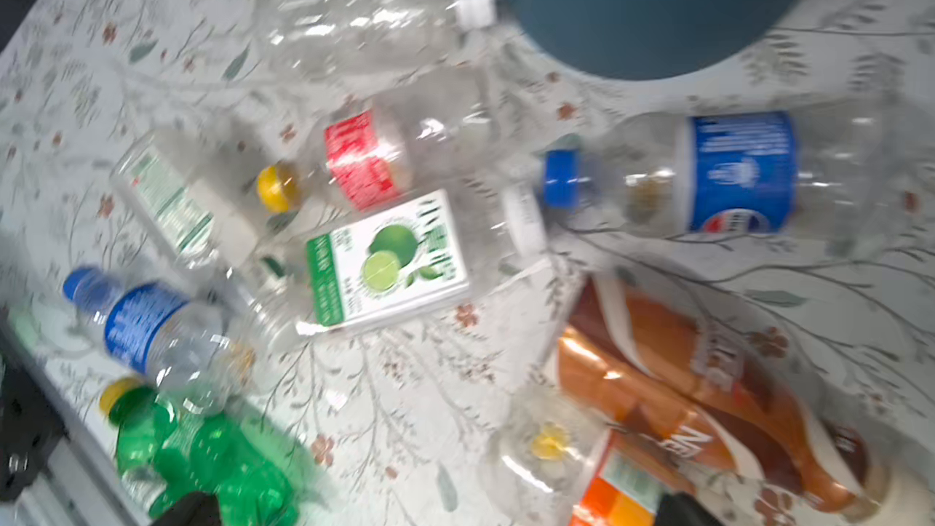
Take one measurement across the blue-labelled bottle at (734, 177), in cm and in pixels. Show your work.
Actual size ≈ 18.1 cm
Opposite edges: (545, 177), (895, 177)
Size in pixels = 895 - 545 = 350 px
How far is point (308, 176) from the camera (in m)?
0.36
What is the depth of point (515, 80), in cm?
32.9
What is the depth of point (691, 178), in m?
0.23
